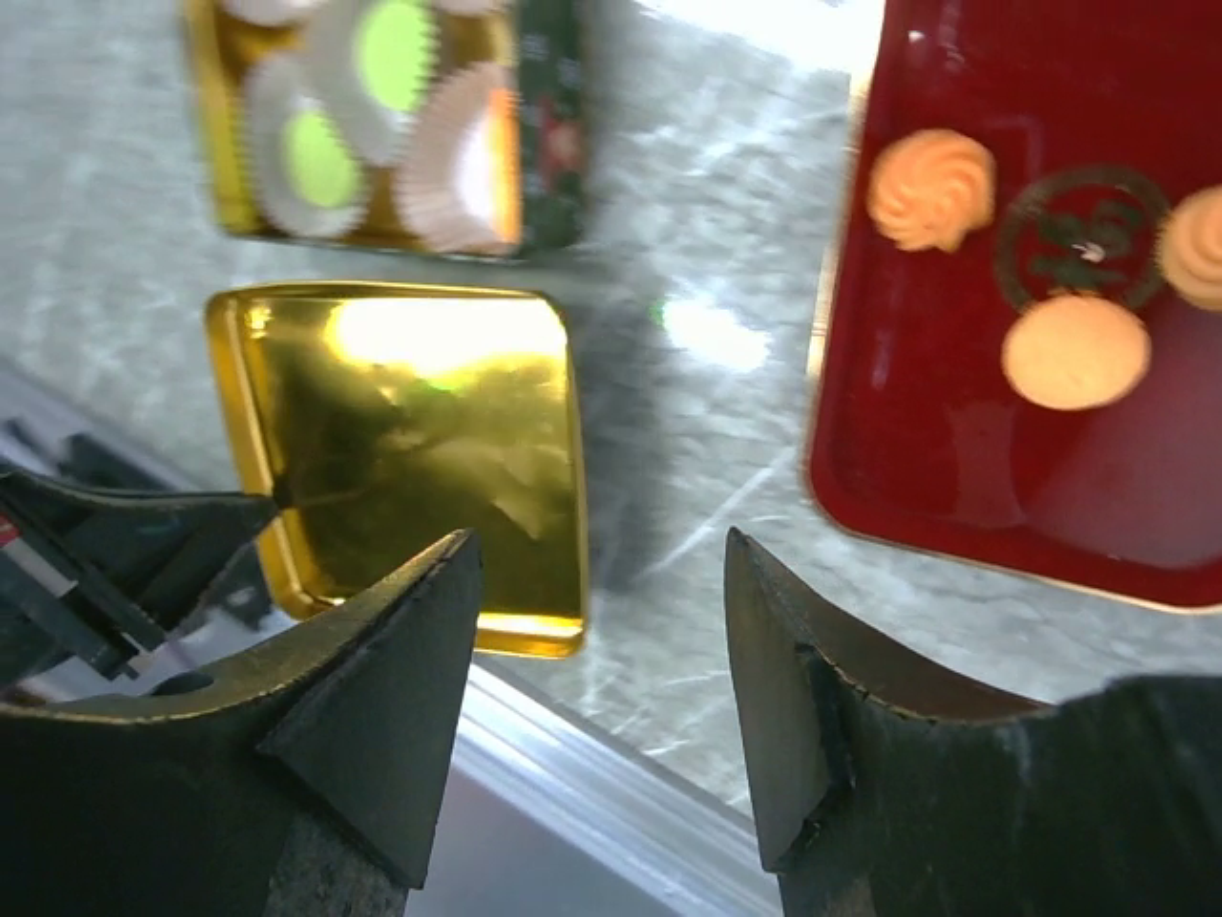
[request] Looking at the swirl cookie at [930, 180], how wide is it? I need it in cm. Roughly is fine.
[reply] 4 centimeters.
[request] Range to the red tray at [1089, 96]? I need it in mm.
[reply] 243 millimeters.
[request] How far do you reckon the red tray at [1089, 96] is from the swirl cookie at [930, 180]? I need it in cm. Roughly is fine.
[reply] 5 centimeters.
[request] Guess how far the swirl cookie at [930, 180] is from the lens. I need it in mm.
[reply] 258 millimeters.
